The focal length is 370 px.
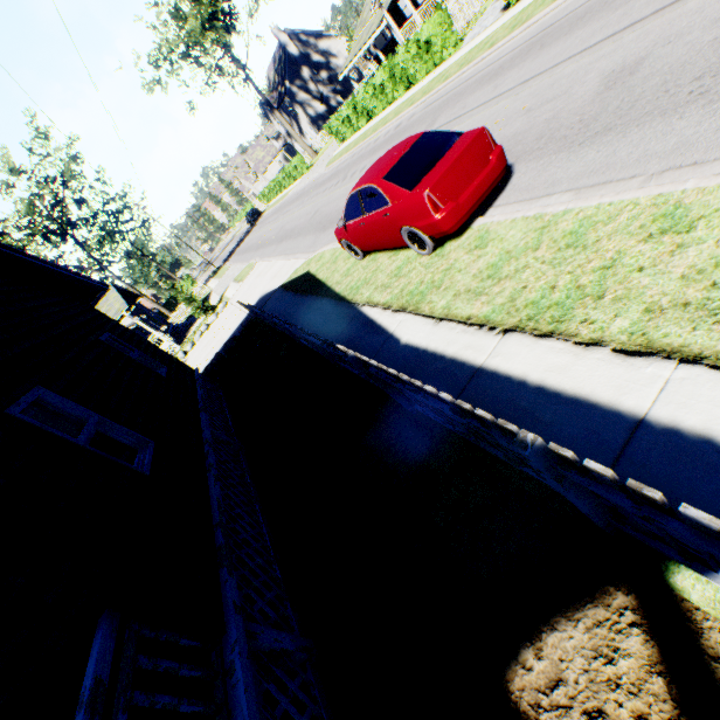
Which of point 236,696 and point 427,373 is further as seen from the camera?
point 427,373

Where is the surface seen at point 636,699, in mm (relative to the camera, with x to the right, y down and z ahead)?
(1561, 1913, 2072)

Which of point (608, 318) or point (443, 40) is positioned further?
point (443, 40)

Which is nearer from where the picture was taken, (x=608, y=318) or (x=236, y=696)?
(x=236, y=696)

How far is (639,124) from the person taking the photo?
5042mm

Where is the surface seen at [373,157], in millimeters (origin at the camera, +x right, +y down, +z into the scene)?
(659, -9614, 17778)

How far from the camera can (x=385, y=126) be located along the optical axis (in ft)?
65.8

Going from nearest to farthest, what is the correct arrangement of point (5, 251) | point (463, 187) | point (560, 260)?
point (560, 260) → point (463, 187) → point (5, 251)

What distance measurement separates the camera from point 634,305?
3398mm

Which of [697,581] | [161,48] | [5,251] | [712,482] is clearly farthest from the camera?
[161,48]

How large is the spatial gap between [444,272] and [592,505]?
15.0 ft

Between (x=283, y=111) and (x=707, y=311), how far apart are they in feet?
202

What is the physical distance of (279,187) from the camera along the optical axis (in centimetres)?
4830

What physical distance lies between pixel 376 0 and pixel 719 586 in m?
40.4

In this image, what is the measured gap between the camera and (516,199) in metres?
6.23

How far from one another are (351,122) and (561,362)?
29734 millimetres

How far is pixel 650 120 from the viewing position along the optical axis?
4.93 metres

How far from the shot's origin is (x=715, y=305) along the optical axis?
2.89 m

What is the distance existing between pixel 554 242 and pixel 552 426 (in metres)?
2.62

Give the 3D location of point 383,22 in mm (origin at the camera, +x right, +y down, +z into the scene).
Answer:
(1999, -27609, 30804)

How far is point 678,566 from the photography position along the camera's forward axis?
2204mm

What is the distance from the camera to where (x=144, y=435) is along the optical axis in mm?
5617

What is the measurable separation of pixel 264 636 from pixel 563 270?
4.94 metres
